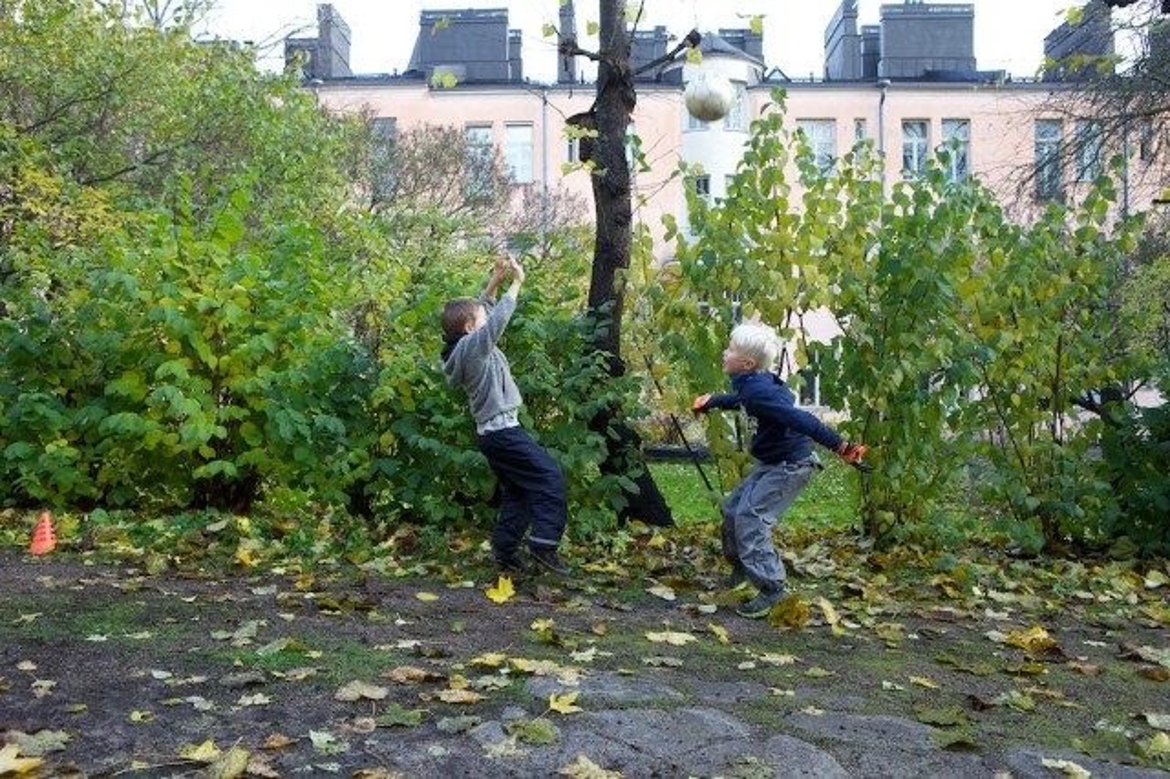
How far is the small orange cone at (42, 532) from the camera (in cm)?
716.0
